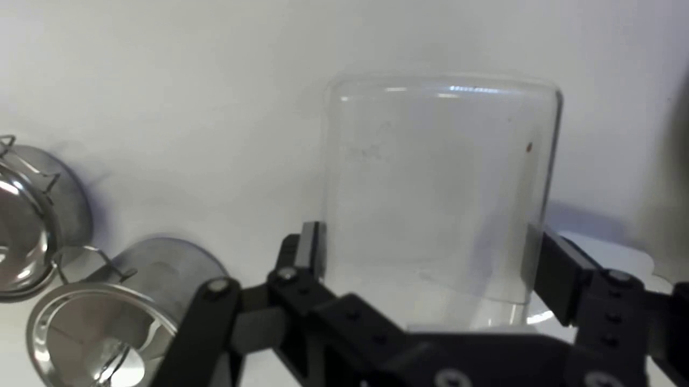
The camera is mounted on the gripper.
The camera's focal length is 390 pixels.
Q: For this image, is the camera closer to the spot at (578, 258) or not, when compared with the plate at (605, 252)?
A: yes
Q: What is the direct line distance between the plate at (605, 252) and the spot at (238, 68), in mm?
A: The distance is about 241 mm.
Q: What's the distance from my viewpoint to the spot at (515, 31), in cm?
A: The camera is 20.7 cm from the spot at (515, 31).
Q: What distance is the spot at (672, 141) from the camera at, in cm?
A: Its depth is about 21.6 cm.
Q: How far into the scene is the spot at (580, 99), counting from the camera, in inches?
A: The spot at (580, 99) sits about 8.4 in away.
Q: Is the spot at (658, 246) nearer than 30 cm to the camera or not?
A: yes
